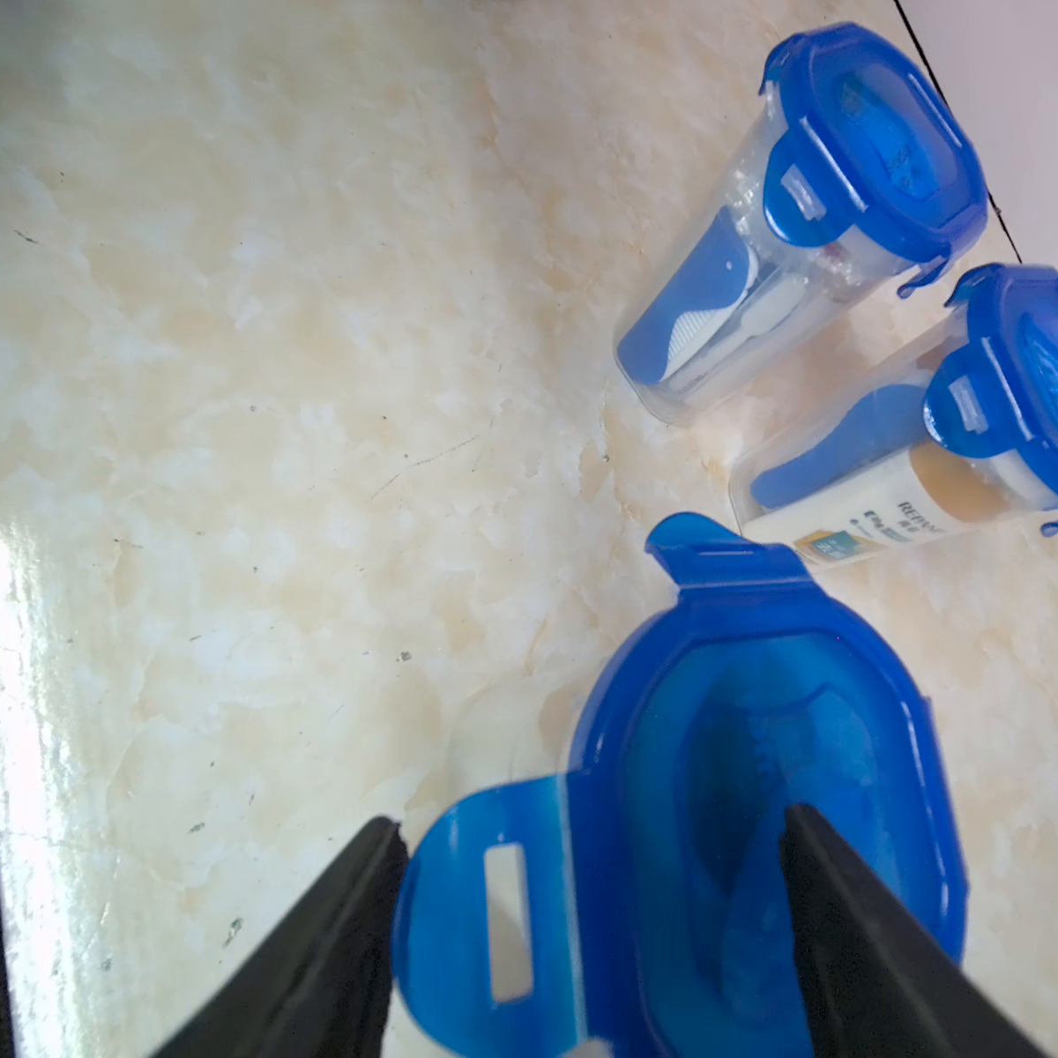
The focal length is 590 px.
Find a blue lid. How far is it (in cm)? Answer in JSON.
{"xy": [875, 145], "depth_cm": 19.1}
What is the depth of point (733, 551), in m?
0.122
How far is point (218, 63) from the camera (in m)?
0.265
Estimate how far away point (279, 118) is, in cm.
27.0
